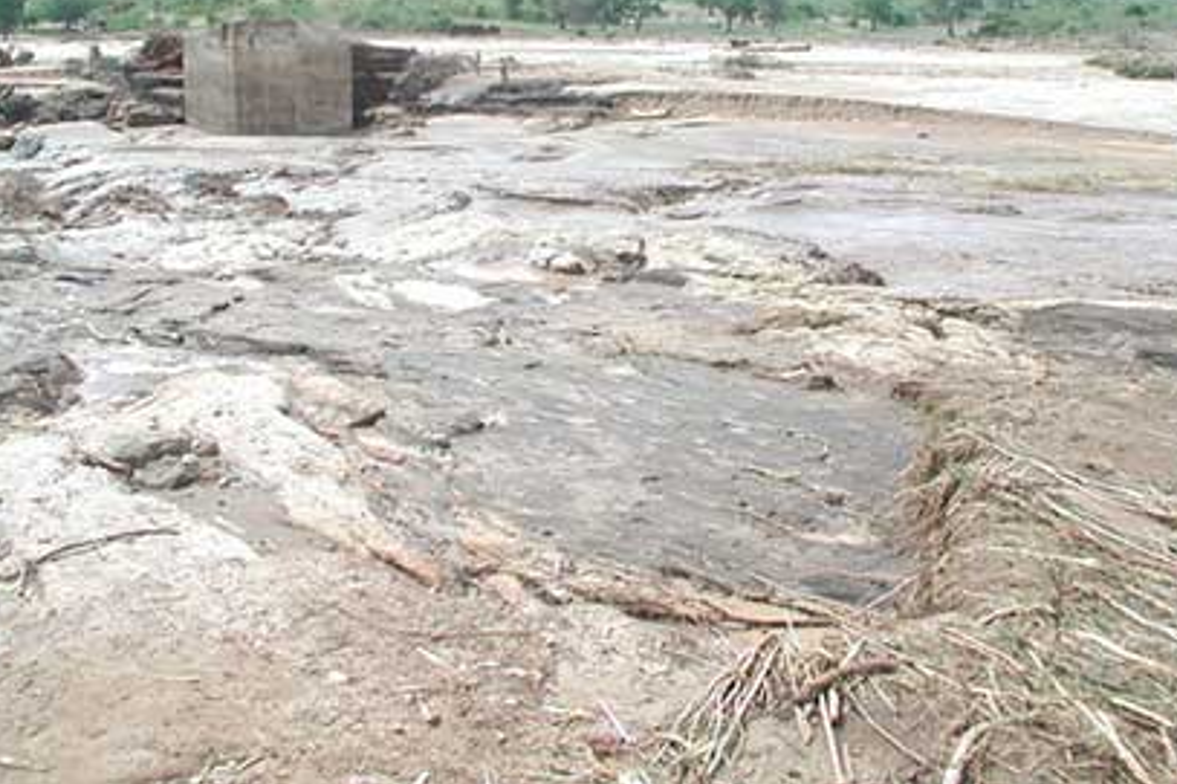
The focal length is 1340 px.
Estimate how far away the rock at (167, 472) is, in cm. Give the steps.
Edge pixels: (131, 478), (203, 469)
Real size ≈ 27.0 cm
Size in pixels = √((203 - 131)² + (478 - 469)²) = 73 px
Distance = focal length × real size / size in pixels = 1340 × 27.0 / 73 = 495.6 cm
